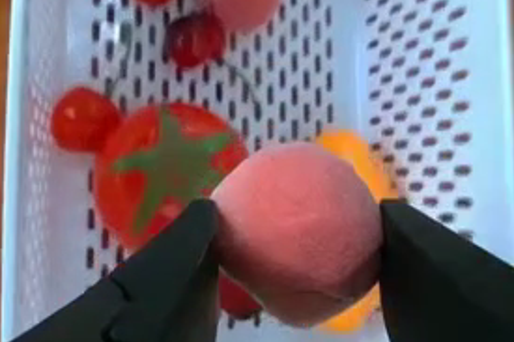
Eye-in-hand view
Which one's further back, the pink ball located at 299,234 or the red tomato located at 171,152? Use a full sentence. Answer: Between the pink ball located at 299,234 and the red tomato located at 171,152, the object deeper in the scene is the red tomato.
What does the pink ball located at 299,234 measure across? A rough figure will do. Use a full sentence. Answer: The true width of the pink ball located at 299,234 is 3 cm.
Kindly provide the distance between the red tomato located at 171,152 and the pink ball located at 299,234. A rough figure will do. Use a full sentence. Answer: The red tomato located at 171,152 and the pink ball located at 299,234 are 11 cm apart.
